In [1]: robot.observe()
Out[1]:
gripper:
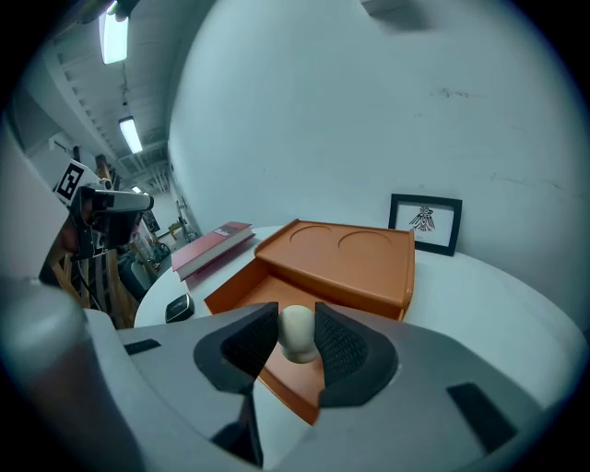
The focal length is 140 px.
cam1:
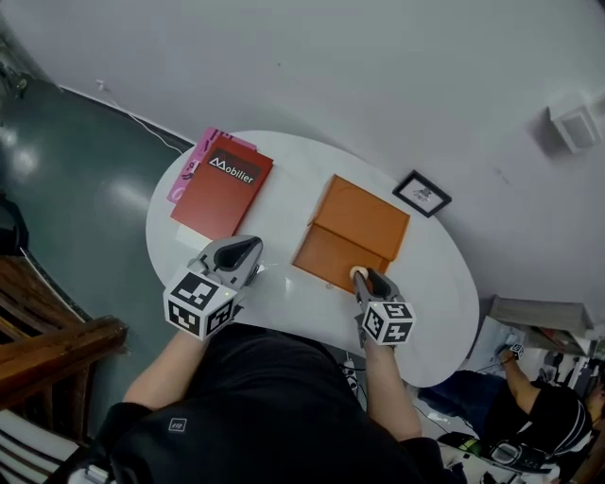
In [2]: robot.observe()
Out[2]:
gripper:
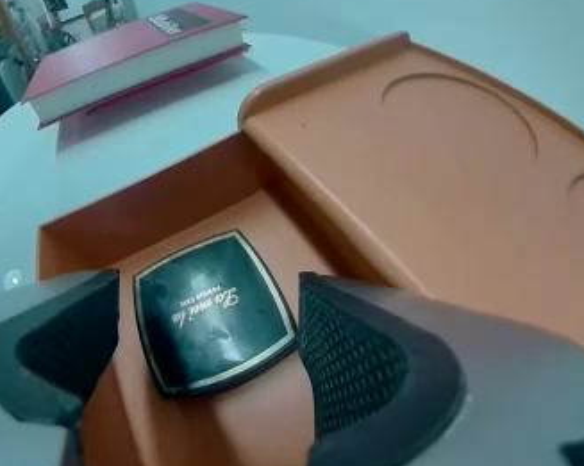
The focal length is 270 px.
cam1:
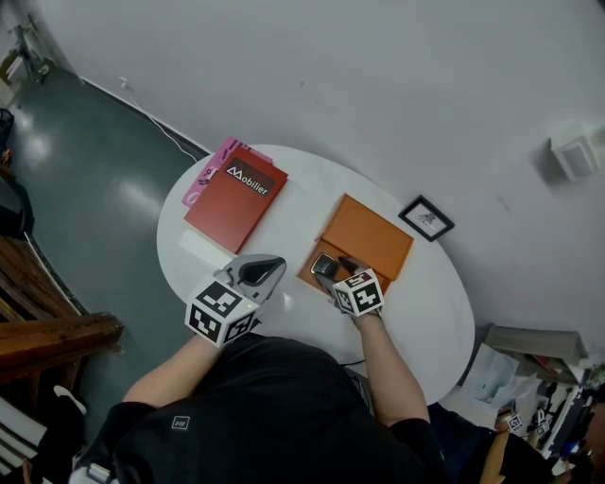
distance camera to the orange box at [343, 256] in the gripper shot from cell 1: 7.6 inches.
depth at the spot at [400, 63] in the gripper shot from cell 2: 5.9 inches.
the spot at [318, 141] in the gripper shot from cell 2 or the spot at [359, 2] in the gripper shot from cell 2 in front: The spot at [318, 141] in the gripper shot from cell 2.
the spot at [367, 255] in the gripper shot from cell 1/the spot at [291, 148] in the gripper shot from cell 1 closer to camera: The spot at [367, 255] in the gripper shot from cell 1.
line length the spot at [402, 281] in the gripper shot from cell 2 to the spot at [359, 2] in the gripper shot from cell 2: 14.3 inches.
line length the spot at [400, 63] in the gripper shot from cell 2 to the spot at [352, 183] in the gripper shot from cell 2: 4.0 inches.
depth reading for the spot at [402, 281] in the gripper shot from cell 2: 3.7 inches.
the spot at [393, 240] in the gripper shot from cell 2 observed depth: 3.9 inches.
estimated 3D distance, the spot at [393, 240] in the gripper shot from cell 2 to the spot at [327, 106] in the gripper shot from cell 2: 2.9 inches.
